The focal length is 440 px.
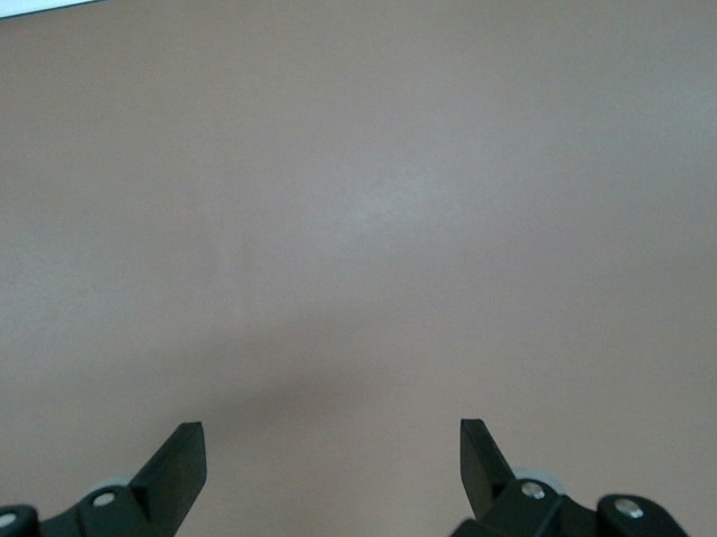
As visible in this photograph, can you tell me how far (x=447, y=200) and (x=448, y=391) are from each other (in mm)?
257

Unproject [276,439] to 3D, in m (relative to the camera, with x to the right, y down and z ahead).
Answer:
(-0.114, 0.227, 0.579)

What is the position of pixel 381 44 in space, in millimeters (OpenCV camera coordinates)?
(26, -294, 560)

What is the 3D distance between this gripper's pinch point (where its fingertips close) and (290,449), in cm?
46.2

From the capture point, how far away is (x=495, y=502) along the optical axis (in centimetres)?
10.4

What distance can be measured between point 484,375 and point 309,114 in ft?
1.372

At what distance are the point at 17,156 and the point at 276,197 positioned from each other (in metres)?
0.330

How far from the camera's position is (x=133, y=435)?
1.863 feet

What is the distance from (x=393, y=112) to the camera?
56.5 cm

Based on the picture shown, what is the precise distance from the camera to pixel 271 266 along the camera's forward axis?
56.9cm

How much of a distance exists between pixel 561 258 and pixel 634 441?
0.920ft

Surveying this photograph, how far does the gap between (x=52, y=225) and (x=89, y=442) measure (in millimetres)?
288

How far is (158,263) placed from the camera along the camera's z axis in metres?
0.560

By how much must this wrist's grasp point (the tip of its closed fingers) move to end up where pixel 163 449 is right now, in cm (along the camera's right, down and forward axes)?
(-5.0, -0.5, -3.3)

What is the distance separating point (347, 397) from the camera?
582mm

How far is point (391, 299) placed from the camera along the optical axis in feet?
1.899

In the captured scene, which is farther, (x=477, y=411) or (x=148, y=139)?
(x=477, y=411)

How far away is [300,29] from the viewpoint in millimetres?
555

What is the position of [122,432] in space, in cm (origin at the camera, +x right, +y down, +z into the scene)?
(-31.5, 21.4, 56.7)

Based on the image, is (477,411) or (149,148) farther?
(477,411)

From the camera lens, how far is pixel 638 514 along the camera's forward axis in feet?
0.302

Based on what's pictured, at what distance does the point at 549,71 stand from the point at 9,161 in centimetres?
70.8

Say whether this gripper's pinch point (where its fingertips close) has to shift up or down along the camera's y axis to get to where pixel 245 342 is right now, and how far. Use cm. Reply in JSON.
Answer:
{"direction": "down", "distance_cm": 3.6}

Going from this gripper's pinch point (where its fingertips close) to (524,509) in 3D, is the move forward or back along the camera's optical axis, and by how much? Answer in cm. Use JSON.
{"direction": "back", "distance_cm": 6.6}
